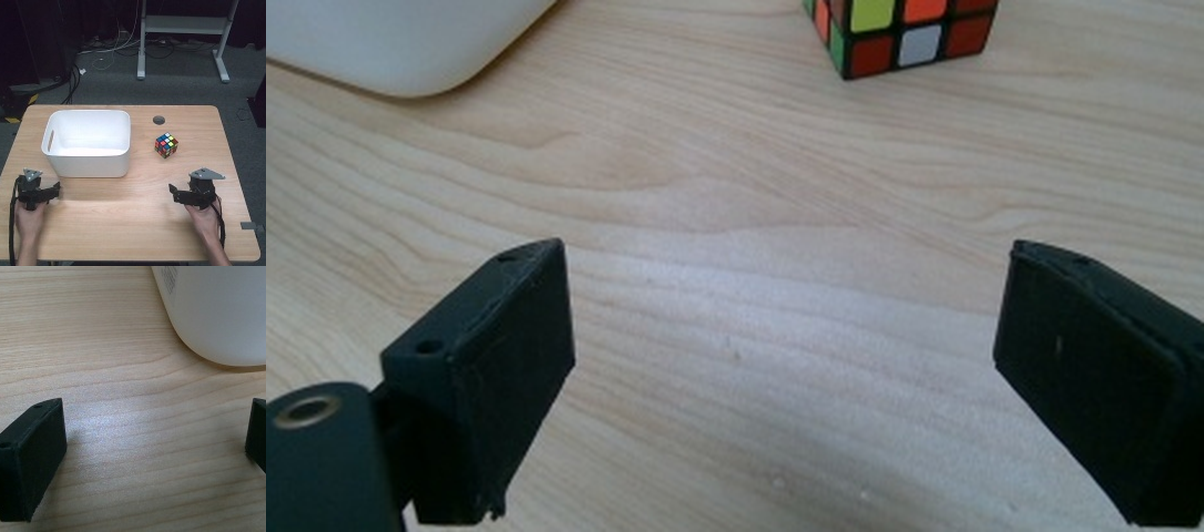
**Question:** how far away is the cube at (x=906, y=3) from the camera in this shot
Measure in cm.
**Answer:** 18.4

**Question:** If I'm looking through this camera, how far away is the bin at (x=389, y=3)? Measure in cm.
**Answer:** 18.2

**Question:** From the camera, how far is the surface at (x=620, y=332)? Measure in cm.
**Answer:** 16.2

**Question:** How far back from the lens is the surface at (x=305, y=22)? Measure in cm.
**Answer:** 18.6

